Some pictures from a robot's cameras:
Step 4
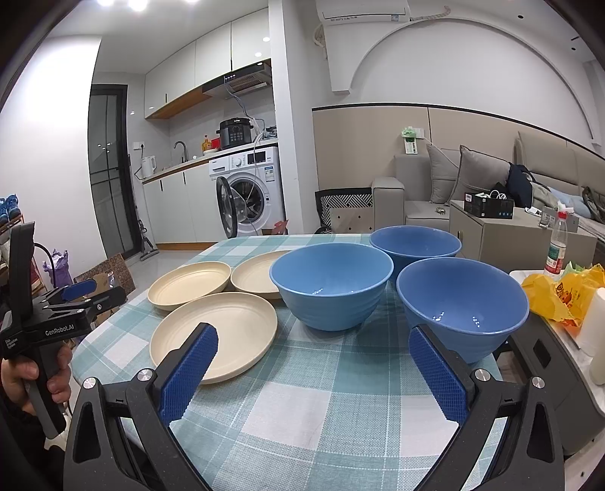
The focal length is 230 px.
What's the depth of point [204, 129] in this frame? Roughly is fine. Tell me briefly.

In camera coordinates, point [204, 129] has a depth of 2.2 meters.

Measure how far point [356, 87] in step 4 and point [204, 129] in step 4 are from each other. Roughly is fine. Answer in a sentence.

The real-world distance between point [356, 87] in step 4 and point [204, 129] in step 4 is approximately 1.7 meters.

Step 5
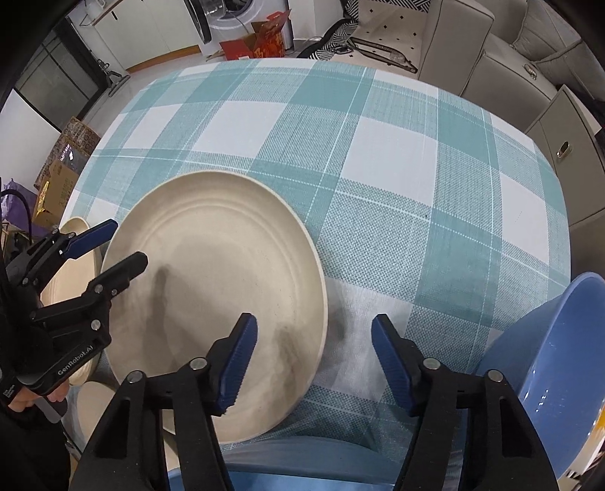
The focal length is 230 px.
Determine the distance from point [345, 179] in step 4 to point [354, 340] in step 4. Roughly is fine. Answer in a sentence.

The vector from point [345, 179] in step 4 to point [354, 340] in step 4 has a length of 1.9 meters.

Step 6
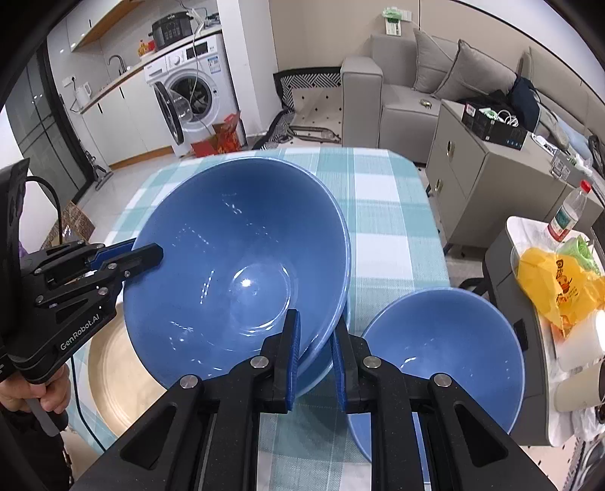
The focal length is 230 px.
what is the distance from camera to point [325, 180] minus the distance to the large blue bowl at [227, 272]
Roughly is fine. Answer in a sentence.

Taking the large blue bowl at [227, 272] as the reference, point [325, 180] is farther away by 0.2 meters.

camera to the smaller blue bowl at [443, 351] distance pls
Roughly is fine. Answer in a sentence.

From the viewpoint of this photo, the smaller blue bowl at [443, 351] is 0.2 meters away.

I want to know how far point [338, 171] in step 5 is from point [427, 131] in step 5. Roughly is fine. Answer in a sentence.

As the crow flies, point [338, 171] in step 5 to point [427, 131] in step 5 is 0.1 meters.

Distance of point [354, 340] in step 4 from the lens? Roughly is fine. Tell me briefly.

The depth of point [354, 340] in step 4 is 0.3 meters.

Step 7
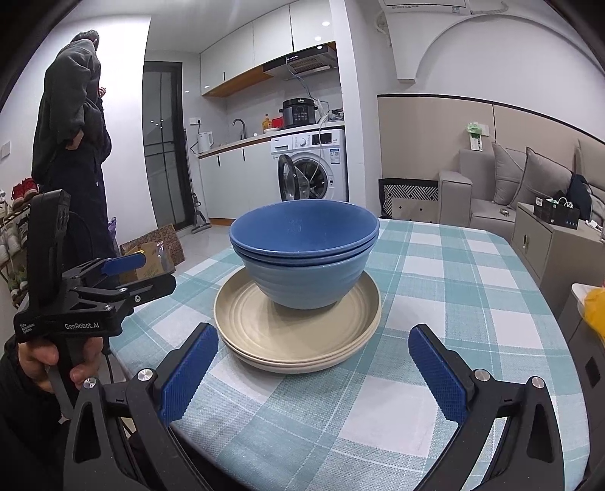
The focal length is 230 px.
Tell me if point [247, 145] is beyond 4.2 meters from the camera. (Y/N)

N

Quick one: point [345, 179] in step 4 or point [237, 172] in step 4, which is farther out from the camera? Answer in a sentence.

Between point [237, 172] in step 4 and point [345, 179] in step 4, the one lying at greater depth is point [345, 179] in step 4.

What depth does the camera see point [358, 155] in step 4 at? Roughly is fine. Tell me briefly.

Point [358, 155] in step 4 sits 1.9 meters from the camera.

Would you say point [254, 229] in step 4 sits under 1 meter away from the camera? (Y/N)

N

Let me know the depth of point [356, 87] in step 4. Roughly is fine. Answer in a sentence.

Seen from the camera, point [356, 87] in step 4 lies at a depth of 1.6 meters.

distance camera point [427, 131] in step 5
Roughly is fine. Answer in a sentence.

Relative to the camera, point [427, 131] in step 5 sits at a depth of 0.2 meters.

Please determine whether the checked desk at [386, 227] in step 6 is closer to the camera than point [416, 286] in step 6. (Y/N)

N

